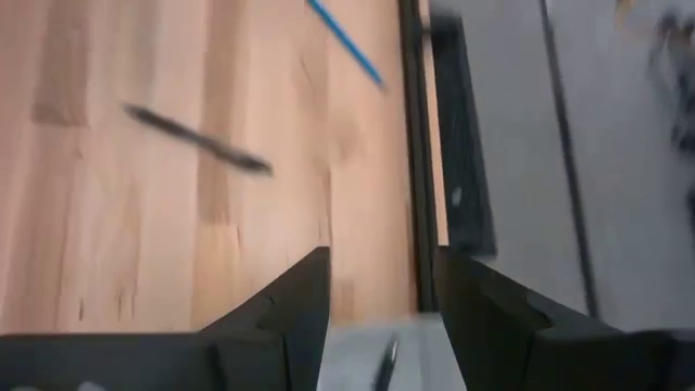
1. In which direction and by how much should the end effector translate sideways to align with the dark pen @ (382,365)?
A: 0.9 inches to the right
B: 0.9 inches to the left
A
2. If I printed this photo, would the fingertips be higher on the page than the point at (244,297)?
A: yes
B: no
A
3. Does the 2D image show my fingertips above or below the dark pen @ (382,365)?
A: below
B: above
B
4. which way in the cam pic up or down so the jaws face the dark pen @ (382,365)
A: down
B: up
A
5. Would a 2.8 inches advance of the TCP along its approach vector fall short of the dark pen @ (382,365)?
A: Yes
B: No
A
